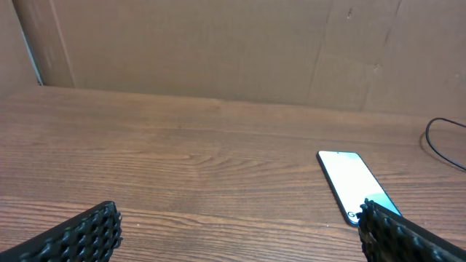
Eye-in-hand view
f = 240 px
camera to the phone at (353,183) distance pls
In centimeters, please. Approximately 35.7 centimeters
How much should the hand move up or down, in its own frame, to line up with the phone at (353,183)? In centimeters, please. 15.5 centimeters down
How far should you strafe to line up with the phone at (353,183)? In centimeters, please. 18.2 centimeters right
